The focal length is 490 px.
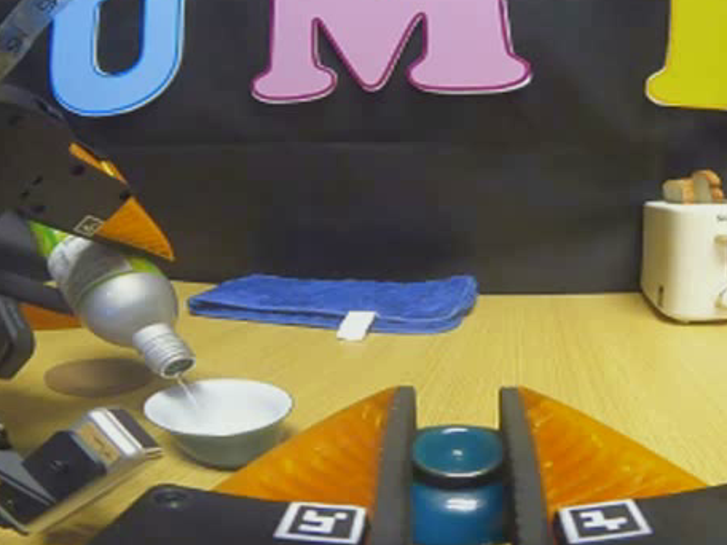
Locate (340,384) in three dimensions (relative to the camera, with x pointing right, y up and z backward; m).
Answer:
(-0.021, -0.104, -0.385)

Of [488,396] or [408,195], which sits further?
[408,195]

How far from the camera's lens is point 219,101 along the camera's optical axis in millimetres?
637

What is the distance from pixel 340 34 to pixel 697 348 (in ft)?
1.944

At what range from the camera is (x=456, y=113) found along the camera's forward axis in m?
0.576

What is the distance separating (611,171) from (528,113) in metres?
0.141

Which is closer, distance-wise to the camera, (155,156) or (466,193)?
(466,193)

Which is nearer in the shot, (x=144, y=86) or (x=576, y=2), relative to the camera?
(x=576, y=2)

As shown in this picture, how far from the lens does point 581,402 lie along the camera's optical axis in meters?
0.307

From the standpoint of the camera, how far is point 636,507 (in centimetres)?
6.3

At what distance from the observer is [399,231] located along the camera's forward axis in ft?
2.177

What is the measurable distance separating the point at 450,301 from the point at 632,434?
35.2cm

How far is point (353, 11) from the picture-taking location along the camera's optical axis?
0.542m

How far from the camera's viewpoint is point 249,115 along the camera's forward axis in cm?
63.7

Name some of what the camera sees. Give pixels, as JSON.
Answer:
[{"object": "lid", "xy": [455, 470]}]

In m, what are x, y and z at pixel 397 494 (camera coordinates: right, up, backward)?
(0.005, -0.051, -0.087)

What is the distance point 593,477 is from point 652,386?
286mm

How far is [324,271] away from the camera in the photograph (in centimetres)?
71.6
